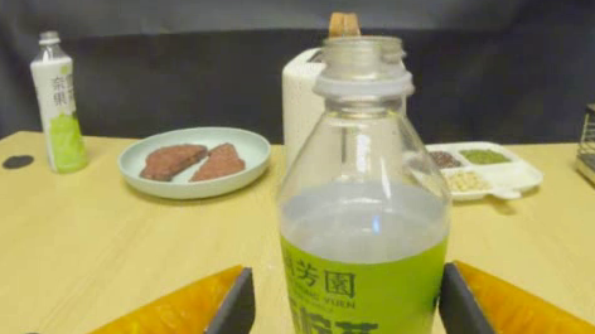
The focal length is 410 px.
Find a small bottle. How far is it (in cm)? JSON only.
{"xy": [361, 201], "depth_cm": 12.4}
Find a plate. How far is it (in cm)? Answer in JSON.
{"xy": [209, 138], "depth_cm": 59.6}
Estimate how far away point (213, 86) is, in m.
0.674
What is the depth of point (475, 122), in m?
0.712
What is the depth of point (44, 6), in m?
0.607
